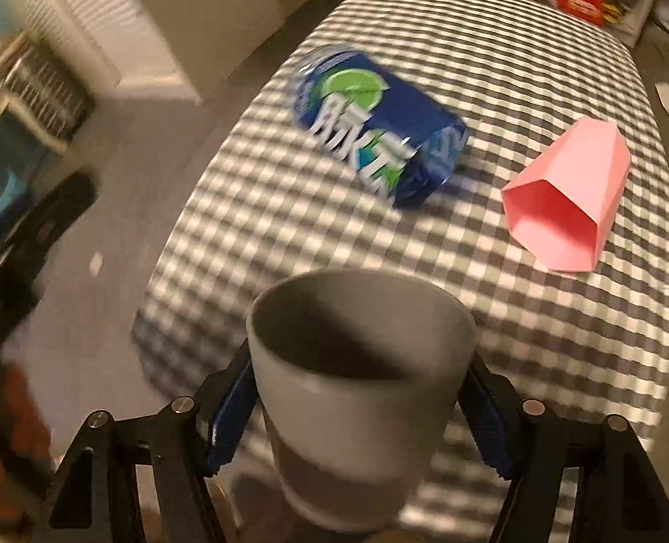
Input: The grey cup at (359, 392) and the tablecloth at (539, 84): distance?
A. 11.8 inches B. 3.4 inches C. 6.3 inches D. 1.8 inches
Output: A
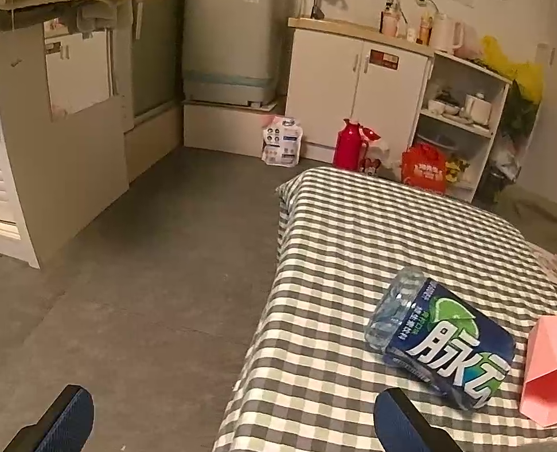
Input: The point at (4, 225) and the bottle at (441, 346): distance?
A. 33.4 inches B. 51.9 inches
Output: B
